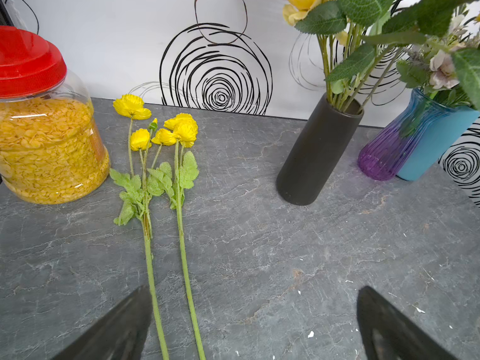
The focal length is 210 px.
Quick one, camera's view: which side of the black vase is farther from the gripper, left or right?
right
Swinging the camera right or left would put the black vase farther from the centre of view. Which is it?
left
